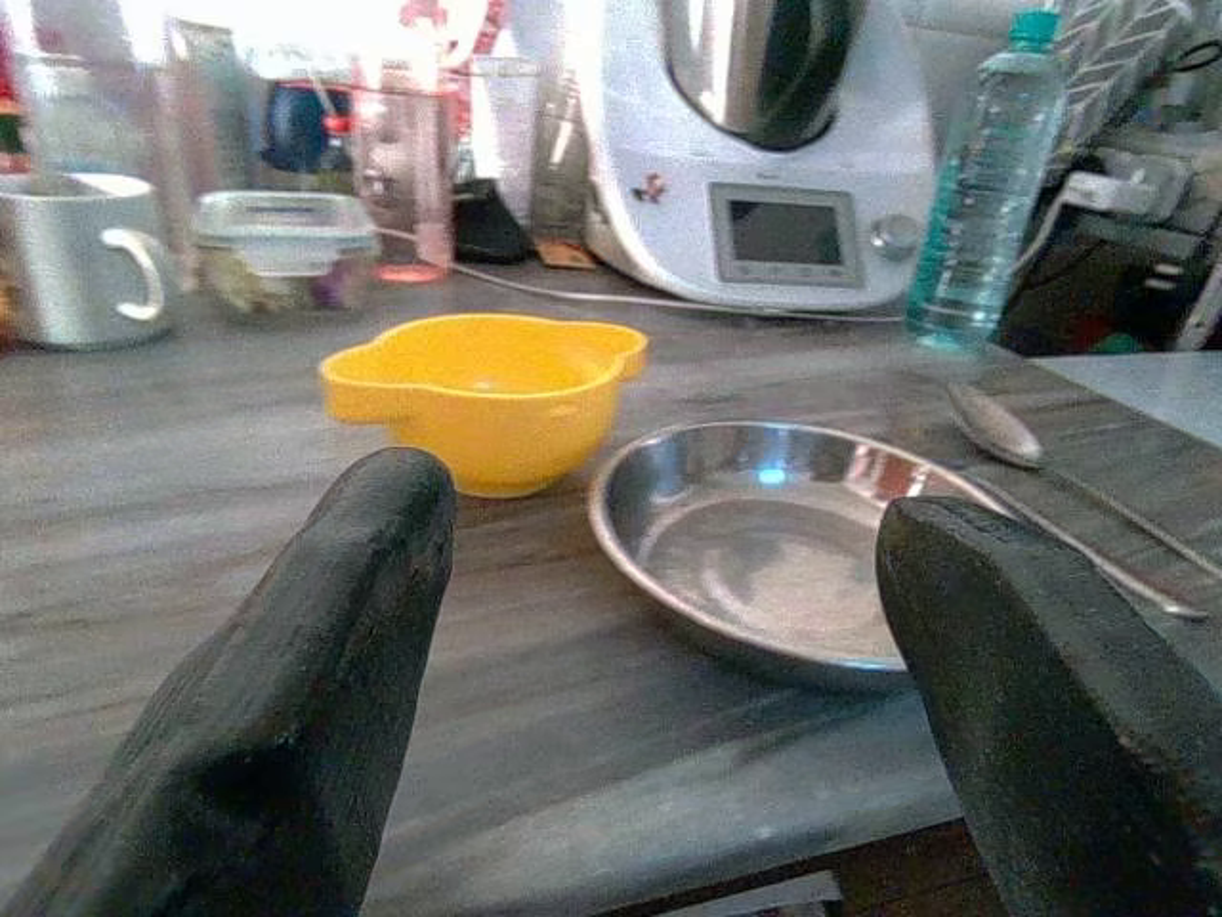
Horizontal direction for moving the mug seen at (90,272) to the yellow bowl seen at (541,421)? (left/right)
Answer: right
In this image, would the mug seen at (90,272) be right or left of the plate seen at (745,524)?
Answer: left
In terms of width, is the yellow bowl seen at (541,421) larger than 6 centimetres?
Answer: yes
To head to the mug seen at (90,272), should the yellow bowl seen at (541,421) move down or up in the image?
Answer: up
